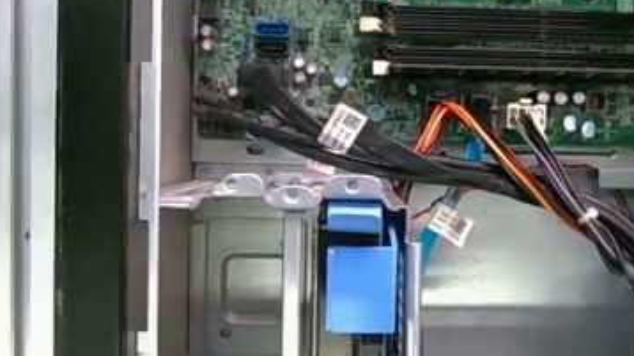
The overall length of the blue latch at pixel column 363, row 266 works out to 4 centimetres.
The real width of the blue latch at pixel column 363, row 266 is roughly 2 centimetres.
From the viewpoint of this photo, the blue latch at pixel column 363, row 266 is 21 centimetres away.
